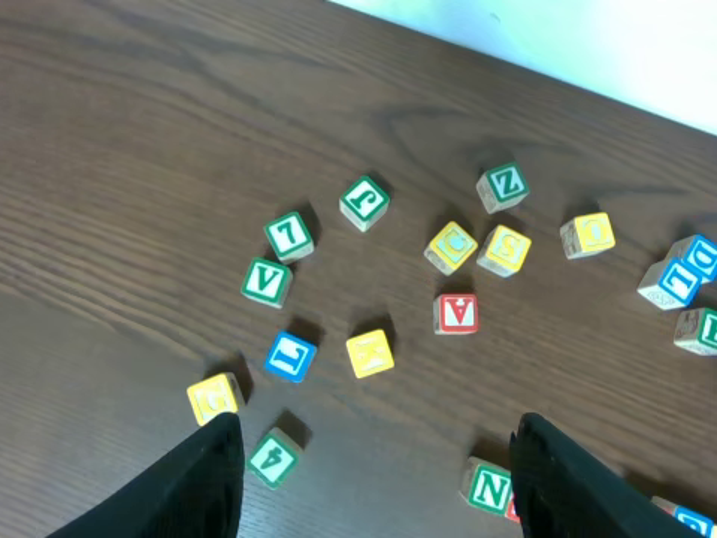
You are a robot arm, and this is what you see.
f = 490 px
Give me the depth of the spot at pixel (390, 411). ~39.1cm
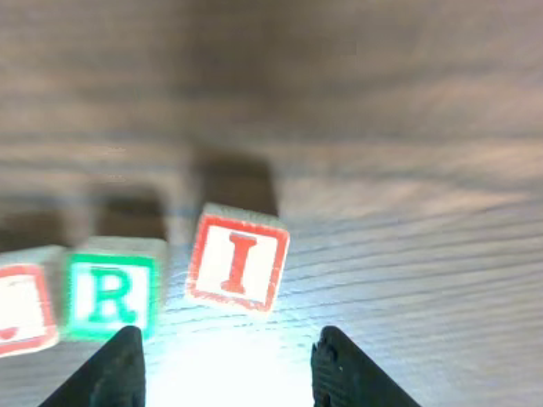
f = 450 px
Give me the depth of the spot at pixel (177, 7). ~17.3cm
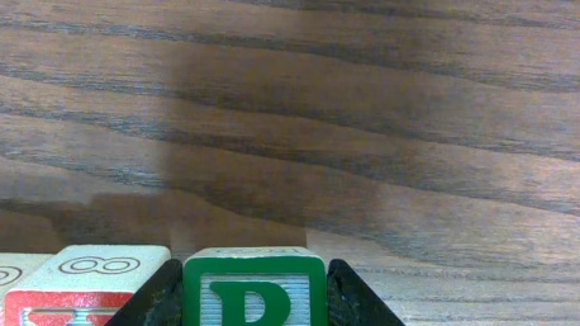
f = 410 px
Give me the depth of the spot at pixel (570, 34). ~11.7cm
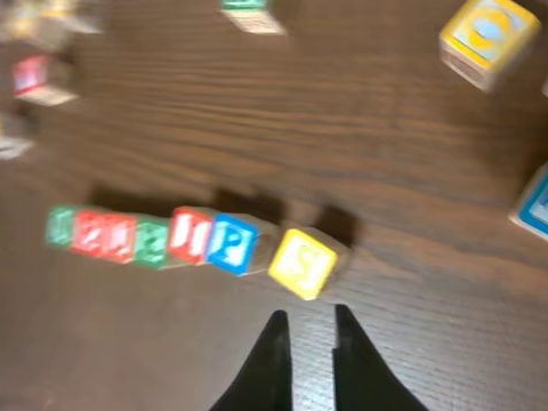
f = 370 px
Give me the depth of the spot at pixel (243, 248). ~21.8cm
